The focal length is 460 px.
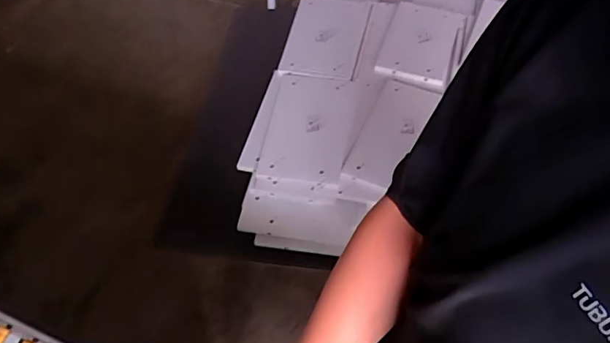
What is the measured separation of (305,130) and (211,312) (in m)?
0.964

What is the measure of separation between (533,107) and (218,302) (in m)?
1.778

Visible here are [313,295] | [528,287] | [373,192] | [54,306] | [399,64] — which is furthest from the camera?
[54,306]

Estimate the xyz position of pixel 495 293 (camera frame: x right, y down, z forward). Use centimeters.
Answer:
(11.1, 7.1, 26.0)

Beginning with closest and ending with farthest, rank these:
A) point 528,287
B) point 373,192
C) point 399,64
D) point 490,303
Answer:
1. point 528,287
2. point 490,303
3. point 373,192
4. point 399,64

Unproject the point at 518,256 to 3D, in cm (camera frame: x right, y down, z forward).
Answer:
(11.5, 4.6, 24.2)

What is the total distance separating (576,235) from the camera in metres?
0.213

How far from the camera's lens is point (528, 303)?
241mm

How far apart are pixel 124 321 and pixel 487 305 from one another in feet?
6.993

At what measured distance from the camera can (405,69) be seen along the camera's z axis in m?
1.384

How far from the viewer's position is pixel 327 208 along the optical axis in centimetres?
122.9

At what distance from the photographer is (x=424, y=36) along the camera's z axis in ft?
4.822

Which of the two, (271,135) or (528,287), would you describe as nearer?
(528,287)

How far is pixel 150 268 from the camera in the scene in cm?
208.7

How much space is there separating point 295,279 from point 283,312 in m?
0.164

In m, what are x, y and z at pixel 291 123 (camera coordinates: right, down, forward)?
(-0.039, -0.138, 1.329)

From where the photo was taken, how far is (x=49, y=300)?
2.059 meters

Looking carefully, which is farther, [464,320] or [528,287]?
[464,320]

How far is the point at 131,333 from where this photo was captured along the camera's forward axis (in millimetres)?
2114

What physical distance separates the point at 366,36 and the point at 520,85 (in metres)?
1.157

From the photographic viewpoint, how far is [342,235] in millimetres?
1220

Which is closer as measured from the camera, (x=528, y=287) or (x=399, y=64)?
(x=528, y=287)

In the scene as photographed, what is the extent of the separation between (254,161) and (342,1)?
0.694m
